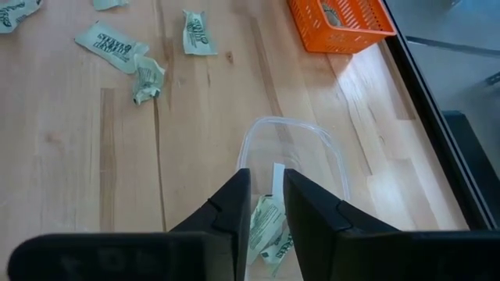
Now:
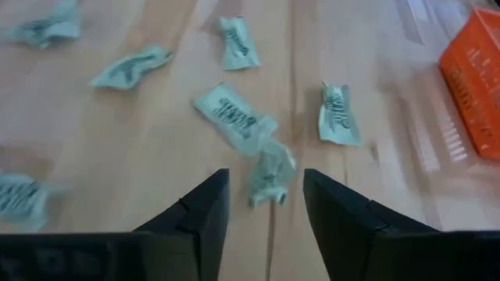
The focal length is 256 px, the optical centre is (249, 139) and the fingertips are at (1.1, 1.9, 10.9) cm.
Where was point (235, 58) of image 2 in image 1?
out of view
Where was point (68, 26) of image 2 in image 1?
out of view
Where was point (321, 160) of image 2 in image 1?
[189, 69]
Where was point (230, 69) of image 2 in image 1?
[102, 8]
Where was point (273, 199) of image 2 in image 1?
[154, 98]
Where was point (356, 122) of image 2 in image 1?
[213, 38]
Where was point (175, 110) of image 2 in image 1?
[59, 48]
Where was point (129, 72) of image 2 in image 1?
[5, 19]
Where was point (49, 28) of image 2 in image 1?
out of view
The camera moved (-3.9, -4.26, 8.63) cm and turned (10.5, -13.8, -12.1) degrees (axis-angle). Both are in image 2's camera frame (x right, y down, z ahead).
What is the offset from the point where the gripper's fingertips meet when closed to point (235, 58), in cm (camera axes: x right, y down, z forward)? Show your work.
Same point in image 1: out of view, so can't triangulate
Depth by eye ≈ 21.5 cm
Right of the camera = (x − centre x) × depth / focal length = (235 − 249) × 21.5 / 256 = -1.2 cm
Down from the camera = (y − centre y) × depth / focal length = (58 − 139) × 21.5 / 256 = -6.8 cm
From the fingertips = (right, down, depth) − fingertips = (-1.2, -6.8, 21.5) − (1.1, 1.9, 10.9) = (-2.3, -8.7, 10.6) cm
Between the fingers? no
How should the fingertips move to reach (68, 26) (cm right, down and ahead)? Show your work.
Same point in image 1: out of view, so can't triangulate
Depth by eye ≈ 18.4 cm
Right of the camera ≈ -13.2 cm
Down from the camera ≈ -8.3 cm
From the fingertips = (right, down, depth) − fingertips = (-13.2, -8.3, 18.4) − (1.1, 1.9, 10.9) = (-14.3, -10.2, 7.5) cm
Between the fingers? no
